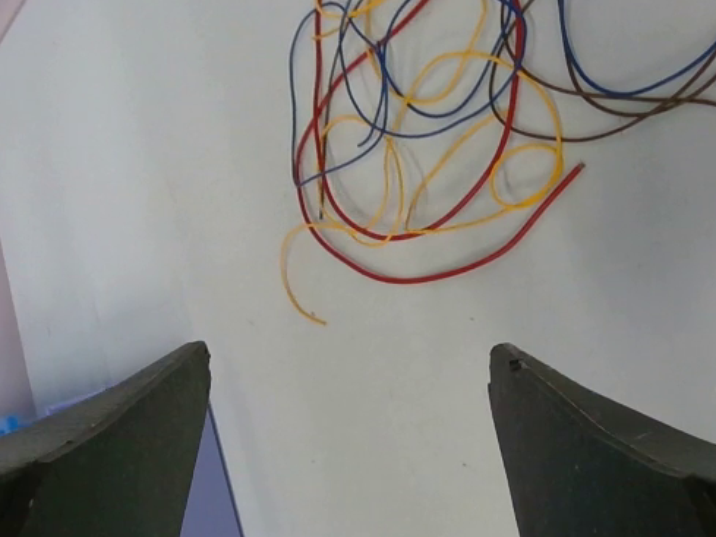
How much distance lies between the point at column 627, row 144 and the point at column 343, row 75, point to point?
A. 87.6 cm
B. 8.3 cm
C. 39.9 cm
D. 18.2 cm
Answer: D.
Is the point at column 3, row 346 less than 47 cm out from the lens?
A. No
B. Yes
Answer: A.
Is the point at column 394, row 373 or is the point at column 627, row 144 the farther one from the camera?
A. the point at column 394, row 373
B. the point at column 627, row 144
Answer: A.
